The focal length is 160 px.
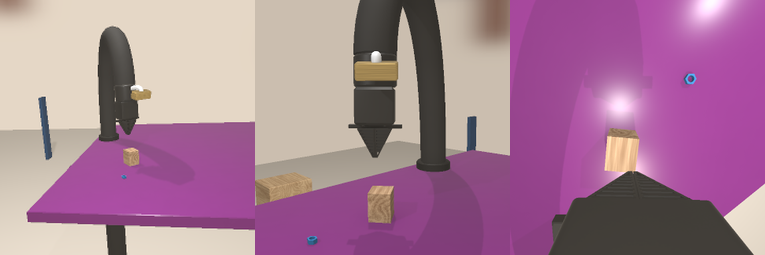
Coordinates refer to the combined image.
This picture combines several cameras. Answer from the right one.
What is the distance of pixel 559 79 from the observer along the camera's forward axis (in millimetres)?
205

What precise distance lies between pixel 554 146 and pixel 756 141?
0.29 metres

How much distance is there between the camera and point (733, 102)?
0.782 ft

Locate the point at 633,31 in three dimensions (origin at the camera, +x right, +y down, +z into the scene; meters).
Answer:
(-0.007, -0.123, 0.205)

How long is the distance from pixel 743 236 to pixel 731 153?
1.71 metres

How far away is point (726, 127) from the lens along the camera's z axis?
0.24 m

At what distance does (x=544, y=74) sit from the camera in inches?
7.92

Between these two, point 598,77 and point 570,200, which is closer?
point 598,77

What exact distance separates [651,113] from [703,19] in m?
0.13

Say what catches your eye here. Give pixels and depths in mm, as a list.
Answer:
- block (621, 150): 184 mm
- nut (692, 76): 221 mm

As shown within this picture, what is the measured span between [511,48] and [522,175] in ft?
0.59

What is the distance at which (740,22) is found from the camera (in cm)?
21.9

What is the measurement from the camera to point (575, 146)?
225 mm

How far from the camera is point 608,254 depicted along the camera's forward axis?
45 millimetres

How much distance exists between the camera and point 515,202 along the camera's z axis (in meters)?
0.23

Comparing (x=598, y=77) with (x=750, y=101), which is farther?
(x=750, y=101)

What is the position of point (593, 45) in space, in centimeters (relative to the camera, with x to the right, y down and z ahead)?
(-5.8, -10.6, 20.2)
